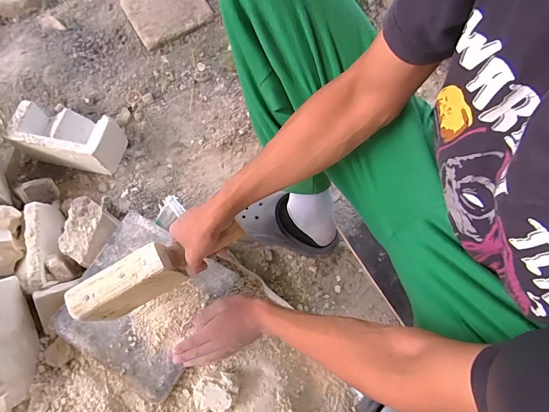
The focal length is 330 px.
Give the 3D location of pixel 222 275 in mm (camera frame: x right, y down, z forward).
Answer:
(-93, 123, 598)

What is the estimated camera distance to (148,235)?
0.628 metres

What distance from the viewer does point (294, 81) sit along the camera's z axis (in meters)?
0.427

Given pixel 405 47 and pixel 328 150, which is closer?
pixel 405 47

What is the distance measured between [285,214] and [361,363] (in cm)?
32.1

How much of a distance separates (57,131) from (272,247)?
508 mm

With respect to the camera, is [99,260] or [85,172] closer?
[99,260]

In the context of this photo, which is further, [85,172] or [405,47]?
[85,172]

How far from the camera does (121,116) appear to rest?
800 mm

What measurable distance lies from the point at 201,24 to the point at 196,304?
713 millimetres

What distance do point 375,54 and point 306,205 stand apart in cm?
30.9

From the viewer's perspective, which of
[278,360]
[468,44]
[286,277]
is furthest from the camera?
[286,277]

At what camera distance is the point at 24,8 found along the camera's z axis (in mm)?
1115

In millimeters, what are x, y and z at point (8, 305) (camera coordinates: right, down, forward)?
(-453, 169, 568)

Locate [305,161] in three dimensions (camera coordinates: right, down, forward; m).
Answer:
(0.038, -0.054, 0.407)

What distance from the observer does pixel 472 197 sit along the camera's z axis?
303mm

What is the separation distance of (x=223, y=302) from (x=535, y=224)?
415 mm

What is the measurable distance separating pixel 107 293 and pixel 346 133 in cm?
37.4

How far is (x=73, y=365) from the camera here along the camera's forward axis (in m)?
0.586

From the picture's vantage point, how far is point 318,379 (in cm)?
59.3

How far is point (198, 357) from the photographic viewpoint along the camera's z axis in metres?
0.522

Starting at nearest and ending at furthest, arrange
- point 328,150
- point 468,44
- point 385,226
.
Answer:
1. point 468,44
2. point 328,150
3. point 385,226

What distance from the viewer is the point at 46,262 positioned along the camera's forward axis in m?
0.613
